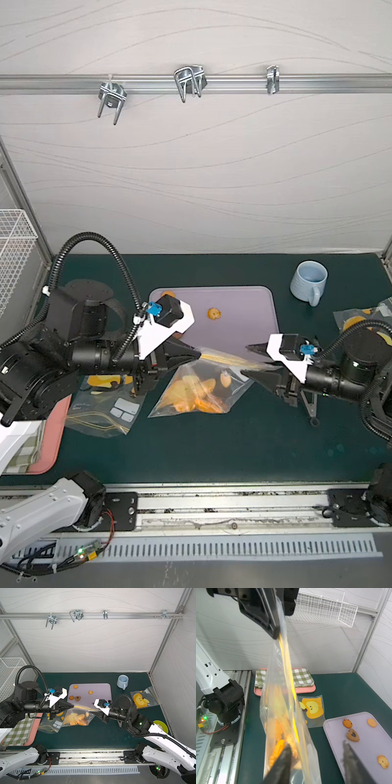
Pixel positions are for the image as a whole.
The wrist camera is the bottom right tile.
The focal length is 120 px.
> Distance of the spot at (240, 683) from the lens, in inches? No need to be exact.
It's roughly 26 inches from the lens.
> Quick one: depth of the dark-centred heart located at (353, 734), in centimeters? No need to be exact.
I'd estimate 47 centimeters.
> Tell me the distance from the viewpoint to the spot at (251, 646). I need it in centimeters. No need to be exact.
67 centimeters or so.
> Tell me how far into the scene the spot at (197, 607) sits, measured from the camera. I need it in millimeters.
557 millimeters, roughly.
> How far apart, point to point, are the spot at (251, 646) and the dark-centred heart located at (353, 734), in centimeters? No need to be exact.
Close to 64 centimeters.
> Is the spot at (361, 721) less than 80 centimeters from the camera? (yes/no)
yes
